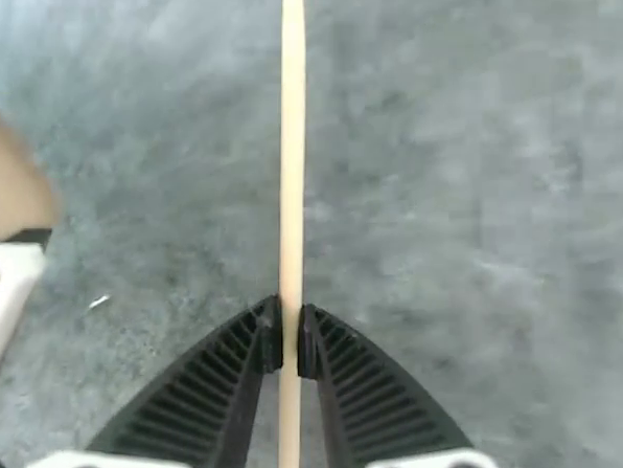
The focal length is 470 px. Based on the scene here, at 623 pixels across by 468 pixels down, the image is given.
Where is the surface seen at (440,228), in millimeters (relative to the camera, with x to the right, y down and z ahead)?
(36, -1, 132)

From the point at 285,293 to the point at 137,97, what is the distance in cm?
6.7

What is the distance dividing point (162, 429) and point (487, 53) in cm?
11.8

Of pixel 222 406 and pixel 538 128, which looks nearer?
pixel 222 406

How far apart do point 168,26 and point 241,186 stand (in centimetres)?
4.6

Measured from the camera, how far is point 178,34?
0.420 feet

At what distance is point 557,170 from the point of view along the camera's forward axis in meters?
0.129

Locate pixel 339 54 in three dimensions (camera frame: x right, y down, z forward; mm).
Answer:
(7, -48, 127)

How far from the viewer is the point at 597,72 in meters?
0.126

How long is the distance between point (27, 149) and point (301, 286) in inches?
3.32

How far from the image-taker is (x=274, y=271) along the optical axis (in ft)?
0.441

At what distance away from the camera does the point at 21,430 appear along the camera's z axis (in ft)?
0.462

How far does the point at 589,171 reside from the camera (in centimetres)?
12.9

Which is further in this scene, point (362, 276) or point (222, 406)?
point (362, 276)

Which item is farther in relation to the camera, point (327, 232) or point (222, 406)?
point (327, 232)

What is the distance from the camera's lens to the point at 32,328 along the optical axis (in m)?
0.138

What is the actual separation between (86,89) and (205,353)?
80 mm

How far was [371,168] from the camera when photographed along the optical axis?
13.1cm

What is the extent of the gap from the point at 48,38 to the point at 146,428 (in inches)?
4.16

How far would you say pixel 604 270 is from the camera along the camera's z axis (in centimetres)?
13.1

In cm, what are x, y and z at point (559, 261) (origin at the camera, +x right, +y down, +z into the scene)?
(7.0, 0.8, 13.2)
